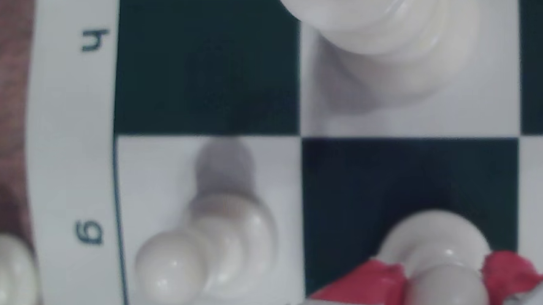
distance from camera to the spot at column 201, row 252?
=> Depth: 4.4 inches.
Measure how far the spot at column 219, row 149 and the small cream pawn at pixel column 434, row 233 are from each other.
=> It's about 1.7 inches.
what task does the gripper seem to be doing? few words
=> grasping or placing a chess piece
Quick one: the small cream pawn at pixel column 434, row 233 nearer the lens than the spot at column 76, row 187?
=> yes
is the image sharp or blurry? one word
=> blurry
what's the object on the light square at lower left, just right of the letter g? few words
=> a white chess pawn
